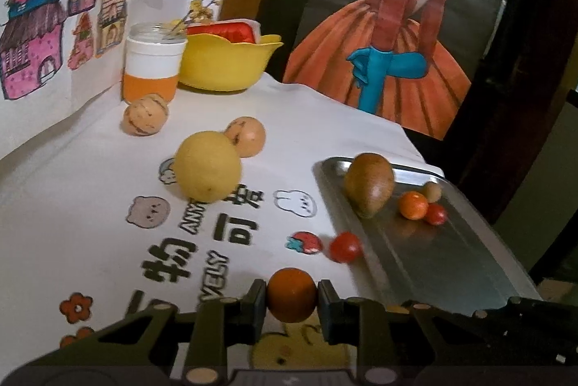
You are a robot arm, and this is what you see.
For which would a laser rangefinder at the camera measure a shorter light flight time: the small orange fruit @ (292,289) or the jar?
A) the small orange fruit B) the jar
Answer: A
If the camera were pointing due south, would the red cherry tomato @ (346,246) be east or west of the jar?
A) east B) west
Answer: B
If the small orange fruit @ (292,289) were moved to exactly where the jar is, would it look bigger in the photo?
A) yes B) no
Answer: B
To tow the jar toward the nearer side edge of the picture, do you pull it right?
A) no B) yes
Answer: A
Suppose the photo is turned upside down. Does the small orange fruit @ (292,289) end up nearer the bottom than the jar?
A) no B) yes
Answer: A
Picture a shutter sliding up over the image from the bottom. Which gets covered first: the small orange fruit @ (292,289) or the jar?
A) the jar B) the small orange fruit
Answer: B
